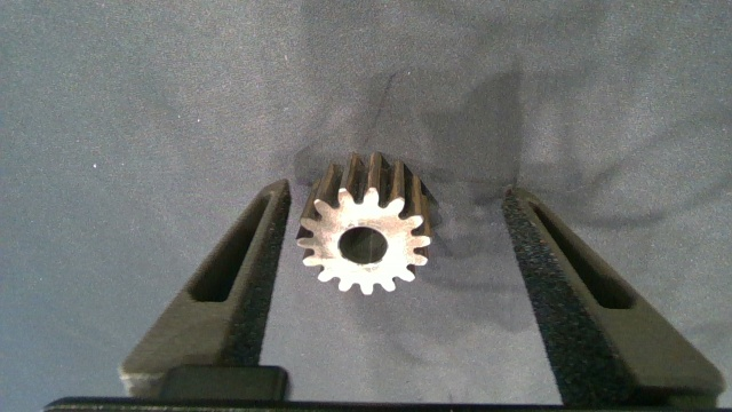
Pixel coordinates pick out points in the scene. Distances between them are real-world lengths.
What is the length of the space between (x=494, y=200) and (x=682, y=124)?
0.196ft

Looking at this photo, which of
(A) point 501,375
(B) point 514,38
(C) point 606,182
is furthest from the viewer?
(A) point 501,375

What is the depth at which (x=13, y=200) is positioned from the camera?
0.482ft

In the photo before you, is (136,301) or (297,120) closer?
(297,120)

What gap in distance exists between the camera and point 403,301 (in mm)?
162

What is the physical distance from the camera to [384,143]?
0.123m

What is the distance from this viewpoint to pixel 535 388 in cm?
19.0

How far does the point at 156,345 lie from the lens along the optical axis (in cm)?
6.8

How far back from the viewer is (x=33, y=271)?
168 millimetres

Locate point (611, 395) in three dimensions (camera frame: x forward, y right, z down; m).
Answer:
(0.067, 0.045, 0.035)

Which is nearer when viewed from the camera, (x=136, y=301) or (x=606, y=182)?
(x=606, y=182)

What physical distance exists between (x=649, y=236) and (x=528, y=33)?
0.295 feet

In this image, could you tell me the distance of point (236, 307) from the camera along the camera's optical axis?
0.074 metres

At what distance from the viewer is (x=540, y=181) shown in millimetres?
127

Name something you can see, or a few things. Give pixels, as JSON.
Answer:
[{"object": "smaller gear", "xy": [366, 235]}]

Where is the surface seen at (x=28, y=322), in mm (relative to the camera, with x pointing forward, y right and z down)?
(188, -173, 60)

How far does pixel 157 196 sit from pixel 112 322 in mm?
88

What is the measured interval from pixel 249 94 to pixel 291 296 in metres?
0.090
